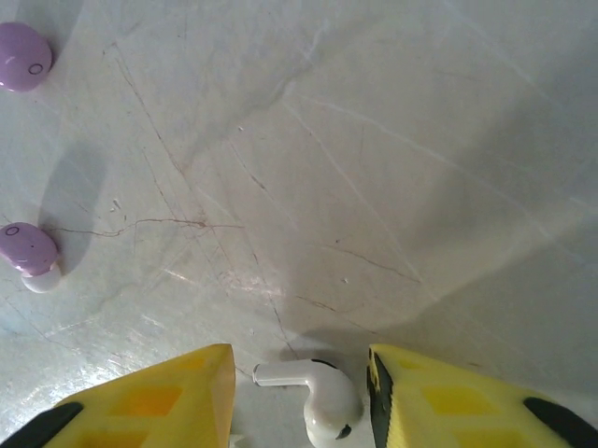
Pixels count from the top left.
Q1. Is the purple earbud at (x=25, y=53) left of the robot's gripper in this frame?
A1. yes

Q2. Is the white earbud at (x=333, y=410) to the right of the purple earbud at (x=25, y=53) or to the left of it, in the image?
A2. right

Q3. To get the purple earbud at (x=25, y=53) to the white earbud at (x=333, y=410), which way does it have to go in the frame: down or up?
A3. down

